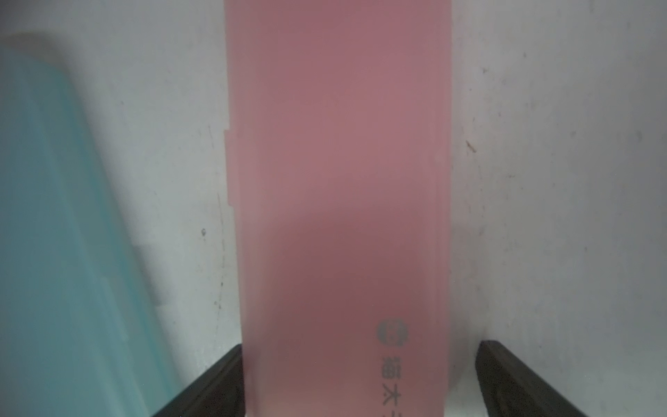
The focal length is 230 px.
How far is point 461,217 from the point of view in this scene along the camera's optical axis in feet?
0.30

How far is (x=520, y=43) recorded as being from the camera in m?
0.08

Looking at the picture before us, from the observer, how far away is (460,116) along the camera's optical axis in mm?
88

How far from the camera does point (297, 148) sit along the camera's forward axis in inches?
3.55

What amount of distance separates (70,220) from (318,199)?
0.321 feet

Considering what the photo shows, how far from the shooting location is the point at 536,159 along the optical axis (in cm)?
8.7

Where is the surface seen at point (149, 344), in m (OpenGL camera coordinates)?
(-0.082, -0.052, -0.099)

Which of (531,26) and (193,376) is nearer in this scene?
(531,26)

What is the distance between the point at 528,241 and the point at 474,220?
21mm

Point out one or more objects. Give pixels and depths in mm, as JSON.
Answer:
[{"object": "pink pencil case", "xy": [339, 180], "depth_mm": 91}]

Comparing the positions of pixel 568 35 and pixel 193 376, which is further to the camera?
pixel 193 376

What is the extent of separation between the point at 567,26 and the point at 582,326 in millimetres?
103

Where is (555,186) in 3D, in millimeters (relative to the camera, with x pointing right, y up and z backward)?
(79, 10, -87)

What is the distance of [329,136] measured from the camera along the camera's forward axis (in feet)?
0.30

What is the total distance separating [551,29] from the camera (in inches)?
3.26

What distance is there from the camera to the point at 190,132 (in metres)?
0.10
